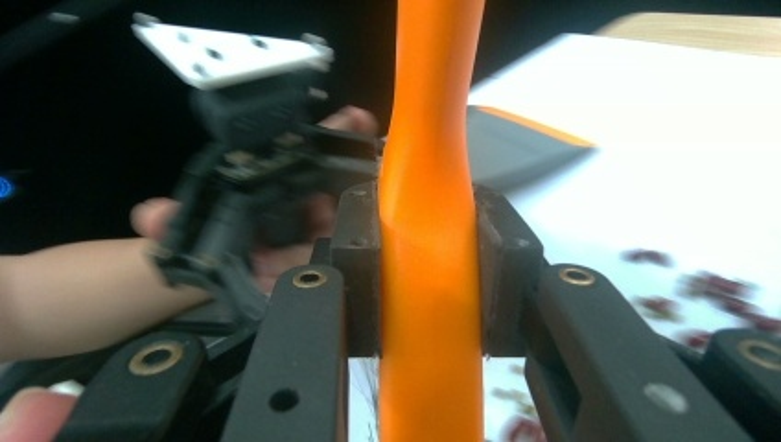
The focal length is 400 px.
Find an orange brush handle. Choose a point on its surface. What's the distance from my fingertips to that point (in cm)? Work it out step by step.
Where the fingertips would meet: pixel (421, 244), depth ~ 11.2 cm
Orange brush handle: pixel (430, 363), depth ~ 7.8 cm
Forward = object depth - fingertip depth = 7.8 - 11.2 = -3.4 cm
Right of the fingertips ~ -0.1 cm
Down from the fingertips ~ 2.1 cm
Distance = sqrt(forward**2 + right**2 + down**2) = sqrt((-3.4)**2 + (-0.1)**2 + 2.1**2) = 4.0 cm
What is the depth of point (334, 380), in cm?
5.0
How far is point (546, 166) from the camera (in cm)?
34.3
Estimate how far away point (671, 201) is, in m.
0.28
